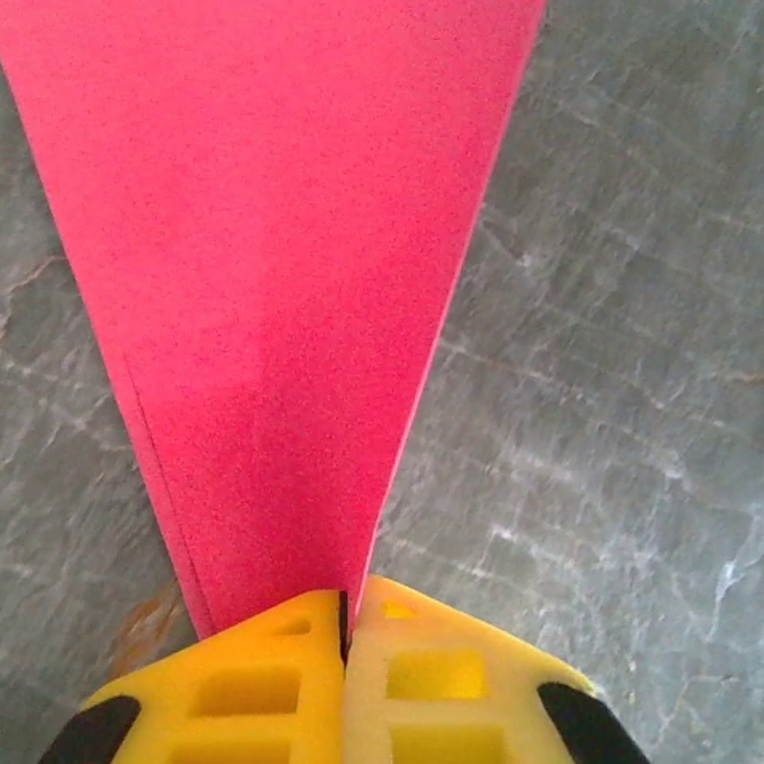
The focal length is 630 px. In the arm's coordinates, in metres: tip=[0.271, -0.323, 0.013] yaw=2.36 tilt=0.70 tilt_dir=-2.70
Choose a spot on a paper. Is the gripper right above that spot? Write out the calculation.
Paper: at (279, 287)
Going straight down, the gripper lands at: (352, 613)
Offset right in the picture ≈ -0.012 m
Offset up in the picture ≈ 0.050 m
Picture right, in the arm's axes = (cos(yaw), sin(yaw)) = (cos(2.36), sin(2.36)) = (-0.710, 0.704)
Picture up, in the arm's axes = (-sin(yaw), cos(yaw)) = (-0.704, -0.710)
Move = offset right × picture right + offset up × picture up = -0.012 × (-0.710, 0.704) + 0.050 × (-0.704, -0.710) = (-0.027, -0.044) m
Goal = tip + move = (0.271, -0.323) + (-0.027, -0.044) = (0.244, -0.367) m
Length of the move = √((-0.027)² + (-0.044)²) = 0.052 m
Lined up (within 0.02 m)? 0.052 ≥ 0.02, so no
